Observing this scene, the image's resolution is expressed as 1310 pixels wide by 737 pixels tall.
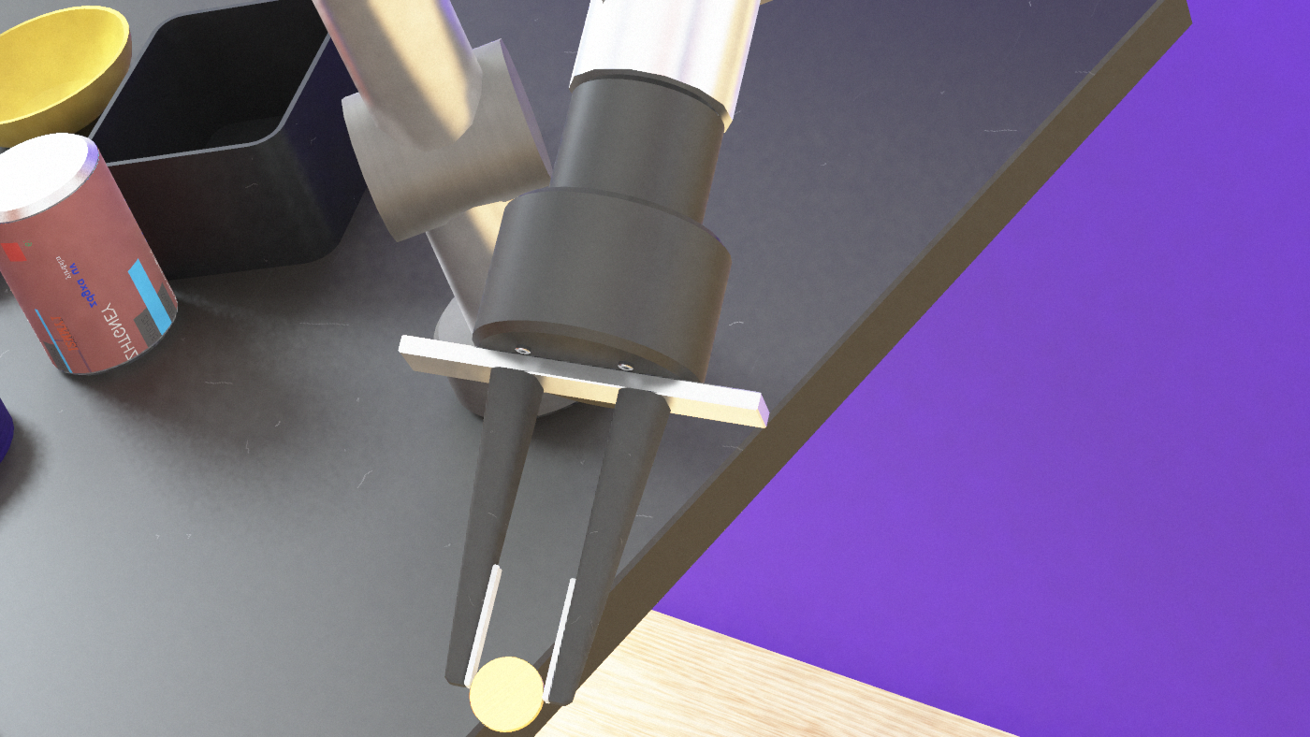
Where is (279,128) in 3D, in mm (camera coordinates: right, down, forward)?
(-195, -125, 1606)

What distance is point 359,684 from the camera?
1.361 meters

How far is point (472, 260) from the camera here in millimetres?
1436

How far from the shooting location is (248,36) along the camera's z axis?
5.711ft

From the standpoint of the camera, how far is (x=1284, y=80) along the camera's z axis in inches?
70.76

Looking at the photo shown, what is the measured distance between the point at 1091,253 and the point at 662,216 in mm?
1086

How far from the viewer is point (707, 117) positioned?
1000 millimetres

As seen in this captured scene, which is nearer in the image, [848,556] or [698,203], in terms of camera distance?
[698,203]

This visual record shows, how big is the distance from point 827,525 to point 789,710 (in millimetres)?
212

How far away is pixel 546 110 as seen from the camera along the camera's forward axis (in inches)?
66.49

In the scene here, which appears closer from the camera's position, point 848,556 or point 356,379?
point 356,379

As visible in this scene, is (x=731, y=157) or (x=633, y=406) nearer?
(x=633, y=406)

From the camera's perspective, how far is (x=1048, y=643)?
7.752ft

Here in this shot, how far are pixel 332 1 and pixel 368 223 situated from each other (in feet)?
1.136

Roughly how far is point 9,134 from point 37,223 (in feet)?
0.846

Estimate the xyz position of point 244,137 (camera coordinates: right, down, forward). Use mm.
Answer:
(-235, -132, 1767)

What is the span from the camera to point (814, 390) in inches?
56.48

